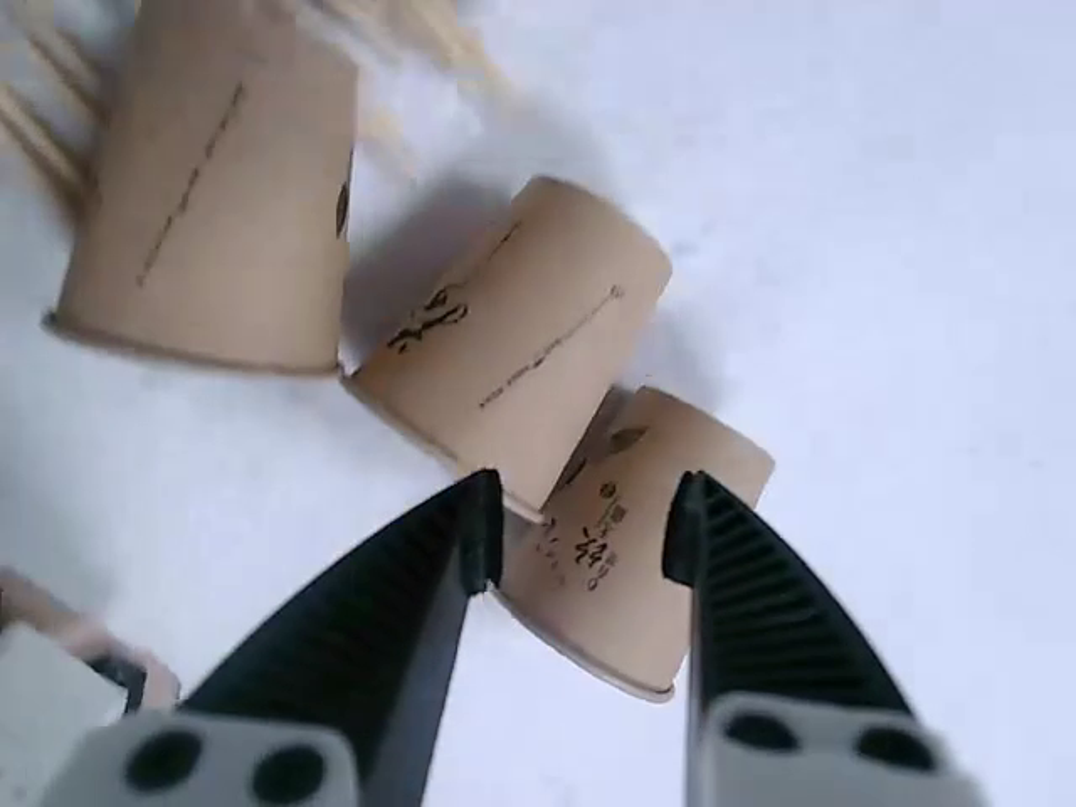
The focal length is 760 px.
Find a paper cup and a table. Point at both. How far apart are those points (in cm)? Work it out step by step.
Paper cup: at (648, 538), depth ≈ 23.1 cm
Table: at (875, 202), depth ≈ 29.5 cm
Difference in the image plane ≈ 15.2 cm
Depth difference = 29.5 - 23.1 = 6.4 cm
Total distance = √(difference in the image plane² + depth difference²) = √(15.2² + 6.4²) = 16.5 cm
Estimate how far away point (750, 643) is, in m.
0.092
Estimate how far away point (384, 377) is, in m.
0.207
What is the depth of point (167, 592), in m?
0.260
